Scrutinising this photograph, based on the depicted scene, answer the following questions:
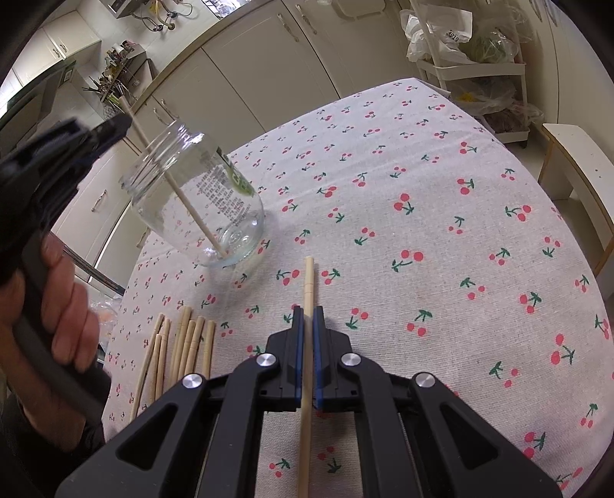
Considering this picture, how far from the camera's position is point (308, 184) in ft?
0.69

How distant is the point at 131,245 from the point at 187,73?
35.31 inches

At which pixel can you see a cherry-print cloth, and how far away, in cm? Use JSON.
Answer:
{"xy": [441, 215], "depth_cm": 12.7}

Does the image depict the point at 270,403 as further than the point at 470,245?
No

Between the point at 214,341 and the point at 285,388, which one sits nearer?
the point at 285,388

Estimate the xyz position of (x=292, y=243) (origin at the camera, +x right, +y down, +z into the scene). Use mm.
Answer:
(-12, -10, 177)

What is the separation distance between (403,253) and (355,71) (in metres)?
0.89

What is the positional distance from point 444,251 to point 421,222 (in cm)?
2.6

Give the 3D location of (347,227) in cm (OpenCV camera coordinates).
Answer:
(2.6, -2.0, 15.9)

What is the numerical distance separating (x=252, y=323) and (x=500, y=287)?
0.15 m

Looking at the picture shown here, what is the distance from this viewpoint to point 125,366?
0.649ft

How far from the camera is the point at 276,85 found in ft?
2.50

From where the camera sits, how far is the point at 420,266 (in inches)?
4.65

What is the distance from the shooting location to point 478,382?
7.1 centimetres

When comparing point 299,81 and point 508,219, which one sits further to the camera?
point 299,81

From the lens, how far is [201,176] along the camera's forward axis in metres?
0.14

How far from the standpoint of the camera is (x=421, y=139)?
17.0 centimetres

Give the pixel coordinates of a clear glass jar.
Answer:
(200, 207)

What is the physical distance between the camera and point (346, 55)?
61.8cm
